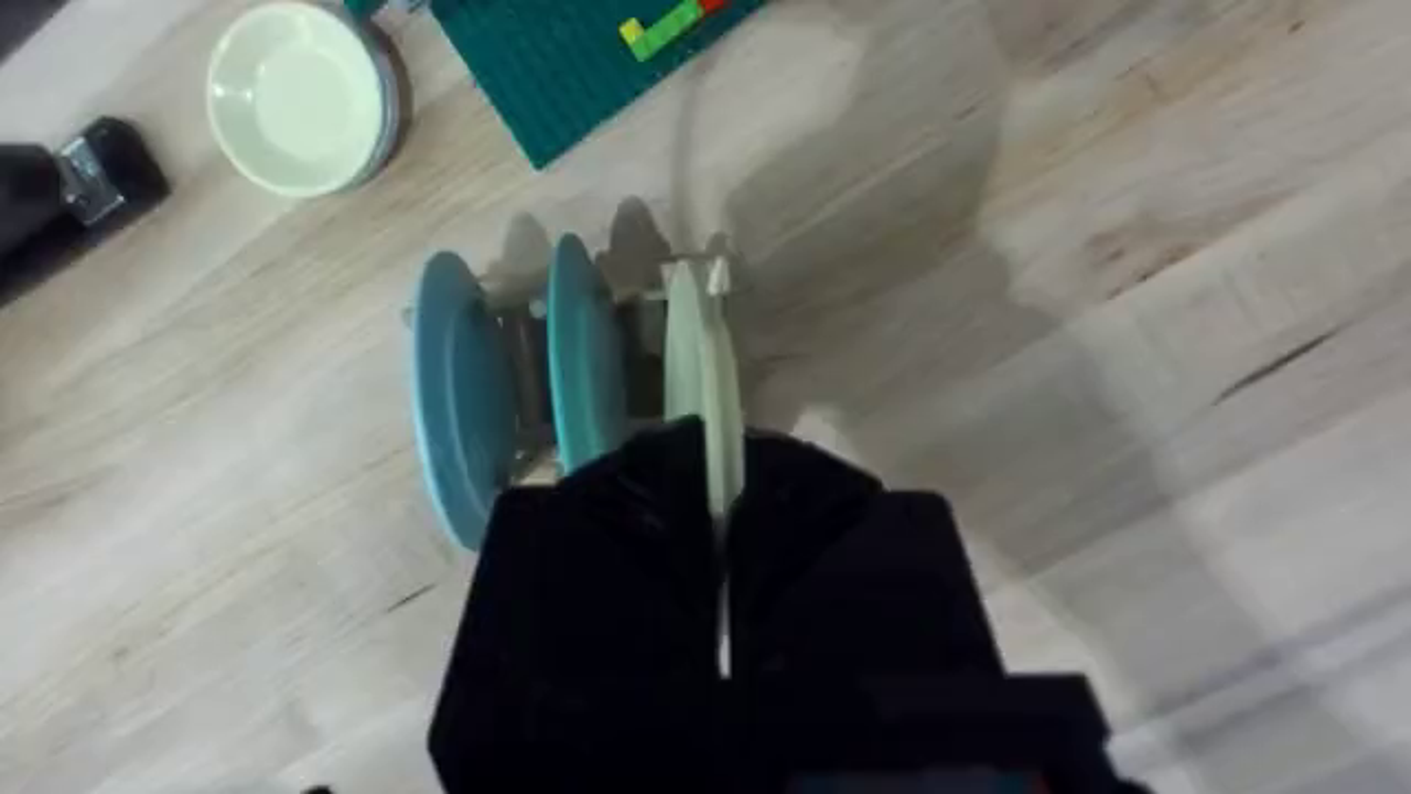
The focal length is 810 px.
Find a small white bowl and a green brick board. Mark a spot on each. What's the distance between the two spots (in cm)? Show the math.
Small white bowl: at (300, 84), depth ≈ 34.8 cm
Green brick board: at (561, 76), depth ≈ 34.3 cm
Difference in the image plane ≈ 11.4 cm
Depth difference = 34.8 - 34.3 = 0.5 cm
Distance = √(difference in the image plane² + depth difference²) = √(11.4² + 0.5²) = 11.4 cm
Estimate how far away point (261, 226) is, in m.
0.378
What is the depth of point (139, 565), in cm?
42.4
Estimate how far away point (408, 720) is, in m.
0.420
